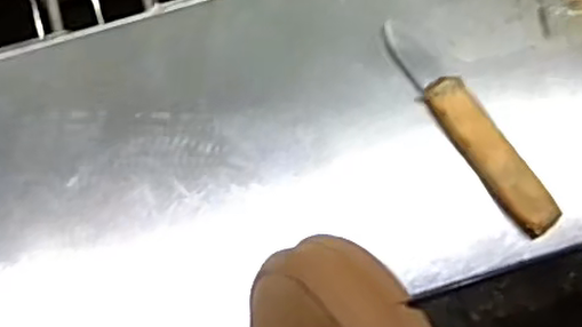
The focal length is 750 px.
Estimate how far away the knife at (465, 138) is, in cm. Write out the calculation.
Edge pixels: (386, 21), (549, 231)
Physical size across the line of sight ≈ 17.0 cm
Size in pixels = √((549 - 386)² + (231 - 21)²) = 266 px
Depth = focal length × physical size / size in pixels = 750 × 17.0 / 266 = 47.9 cm
